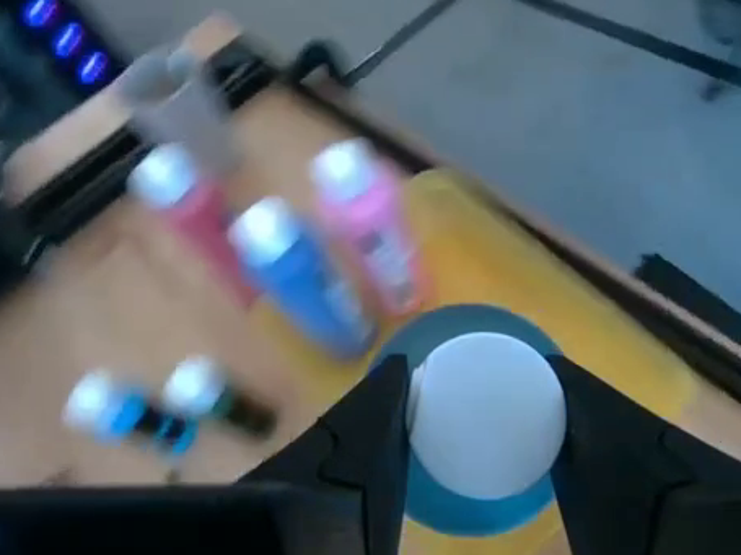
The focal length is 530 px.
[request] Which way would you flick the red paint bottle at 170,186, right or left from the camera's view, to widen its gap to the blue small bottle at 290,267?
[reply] Left
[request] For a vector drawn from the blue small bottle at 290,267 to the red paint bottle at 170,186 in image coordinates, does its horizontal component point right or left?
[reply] Left
